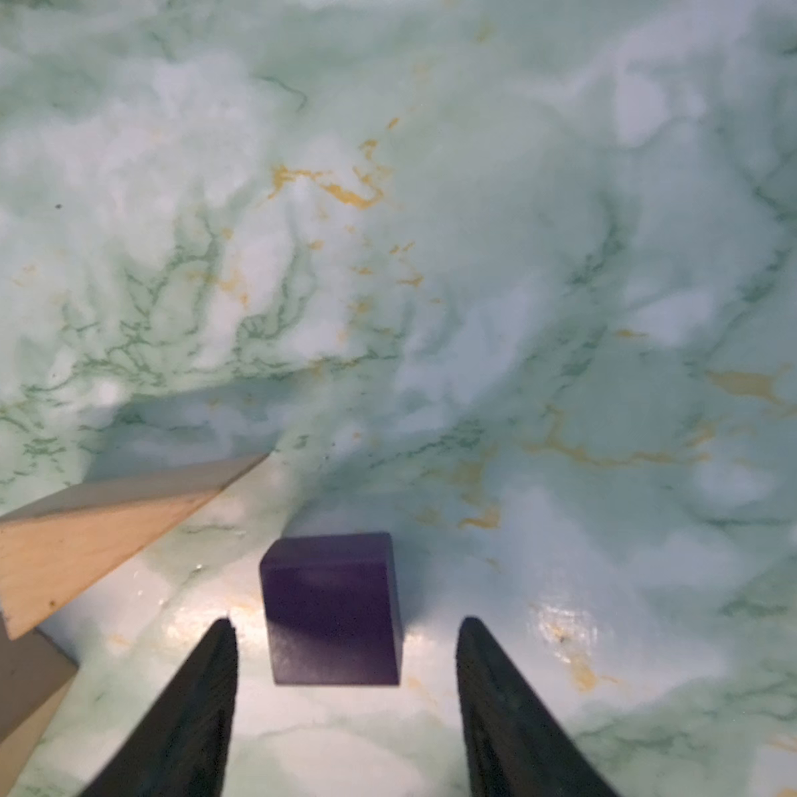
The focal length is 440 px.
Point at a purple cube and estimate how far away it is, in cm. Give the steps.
Pixel: (329, 588)
Opposite edges: (265, 616), (397, 608)
Apparent size = √((397 - 265)² + (616 - 608)²) = 132 px
Actual size ≈ 3.0 cm
Depth = focal length × actual size / apparent size = 440 × 3.0 / 132 = 10.0 cm
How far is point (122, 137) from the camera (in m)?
0.118
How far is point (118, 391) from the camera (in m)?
0.124
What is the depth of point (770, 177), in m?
0.094
